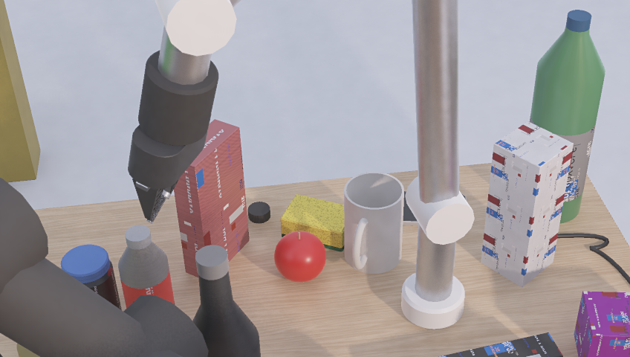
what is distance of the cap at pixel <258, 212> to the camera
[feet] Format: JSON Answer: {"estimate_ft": 4.6}
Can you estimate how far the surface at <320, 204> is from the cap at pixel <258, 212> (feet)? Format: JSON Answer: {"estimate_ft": 0.3}
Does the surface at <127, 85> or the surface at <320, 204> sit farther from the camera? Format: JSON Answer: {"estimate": "surface at <127, 85>"}
